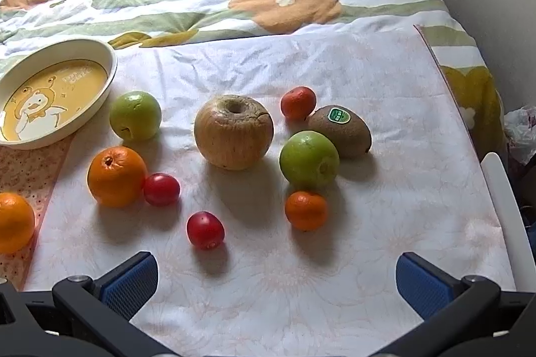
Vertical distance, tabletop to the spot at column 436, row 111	0 inches
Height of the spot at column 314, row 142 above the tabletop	2 inches
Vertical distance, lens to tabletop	11 inches
